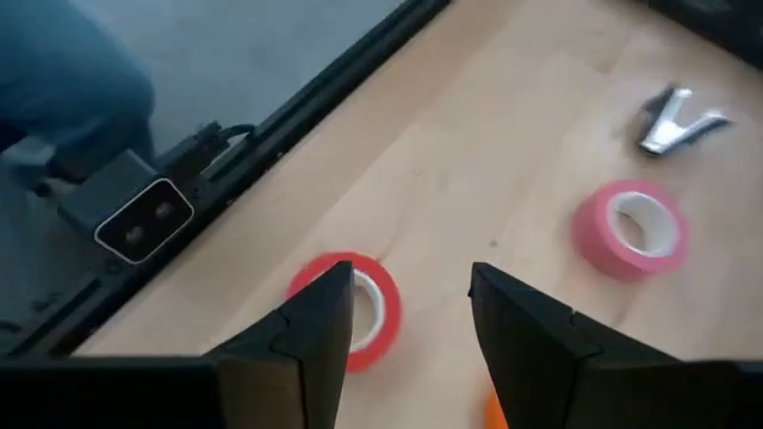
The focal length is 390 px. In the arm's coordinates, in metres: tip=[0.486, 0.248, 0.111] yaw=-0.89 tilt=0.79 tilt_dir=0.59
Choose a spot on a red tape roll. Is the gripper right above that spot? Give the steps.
Red tape roll: at (370, 349)
Going straight down, the gripper lands at: (382, 328)
Error right in the image ~ -0.006 m
Error up in the image ~ -0.011 m
Image right, in the arm's axes = (cos(yaw), sin(yaw)) = (cos(-0.89), sin(-0.89)) = (0.629, -0.777)
Image up, in the arm's axes = (-sin(yaw), cos(yaw)) = (0.777, 0.629)
Move = error right * image right + error up * image up = -0.006 * (0.629, -0.777) + (-0.011) * (0.777, 0.629) = (-0.012, -0.002) m
Goal = tip + move = (0.486, 0.248) + (-0.012, -0.002) = (0.474, 0.246) m
Length of the move = sqrt((-0.012)**2 + (-0.002)**2) = 0.012 m
Lined up (within 0.02 m)? 0.012 < 0.02, so yes
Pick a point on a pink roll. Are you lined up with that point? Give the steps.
Pink roll: at (634, 198)
Going straight down, the gripper lands at: (382, 328)
Error right in the image ~ 0.163 m
Error up in the image ~ 0.083 m
Image right, in the arm's axes = (cos(yaw), sin(yaw)) = (cos(-0.89), sin(-0.89)) = (0.629, -0.777)
Image up, in the arm's axes = (-sin(yaw), cos(yaw)) = (0.777, 0.629)
Move = error right * image right + error up * image up = 0.163 * (0.629, -0.777) + 0.083 * (0.777, 0.629) = (0.167, -0.074) m
Goal = tip + move = (0.486, 0.248) + (0.167, -0.074) = (0.653, 0.174) m
Length of the move = sqrt(0.167**2 + (-0.074)**2) = 0.183 m
Lined up (within 0.02 m)? 0.183 >= 0.02, so no
